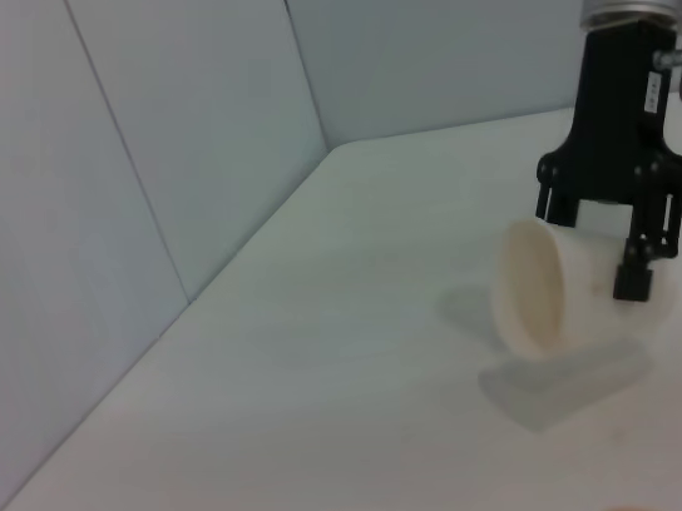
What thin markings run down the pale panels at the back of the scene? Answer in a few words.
thin dark seam lines
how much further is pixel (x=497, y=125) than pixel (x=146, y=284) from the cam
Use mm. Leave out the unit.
261
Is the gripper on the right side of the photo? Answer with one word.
Yes
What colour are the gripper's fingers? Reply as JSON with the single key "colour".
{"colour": "black"}
